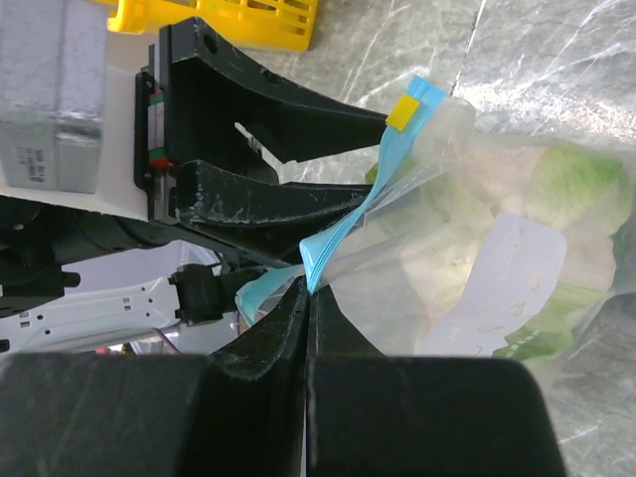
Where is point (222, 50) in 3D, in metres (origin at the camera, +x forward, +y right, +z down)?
(0.161, -0.043, -0.077)

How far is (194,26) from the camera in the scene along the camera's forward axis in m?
0.150

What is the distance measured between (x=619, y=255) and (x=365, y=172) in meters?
0.266

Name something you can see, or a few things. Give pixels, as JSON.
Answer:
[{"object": "zipper", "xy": [337, 238]}]

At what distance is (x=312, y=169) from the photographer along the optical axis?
536 mm

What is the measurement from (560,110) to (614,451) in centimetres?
26.6

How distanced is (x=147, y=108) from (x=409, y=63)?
32.9cm

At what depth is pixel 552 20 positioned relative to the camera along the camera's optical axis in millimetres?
309

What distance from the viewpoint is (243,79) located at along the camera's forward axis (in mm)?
166

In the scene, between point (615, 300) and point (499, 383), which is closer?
point (499, 383)

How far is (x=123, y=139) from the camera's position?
0.469 feet

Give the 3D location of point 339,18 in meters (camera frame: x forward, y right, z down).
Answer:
(0.482, 0.017, -0.271)

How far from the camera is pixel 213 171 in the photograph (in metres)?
0.142

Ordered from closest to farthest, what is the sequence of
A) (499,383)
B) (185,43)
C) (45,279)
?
1. (499,383)
2. (185,43)
3. (45,279)

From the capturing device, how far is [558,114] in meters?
0.309

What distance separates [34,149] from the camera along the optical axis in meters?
0.106

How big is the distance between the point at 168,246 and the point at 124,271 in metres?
0.103

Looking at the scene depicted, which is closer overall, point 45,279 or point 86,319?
point 45,279
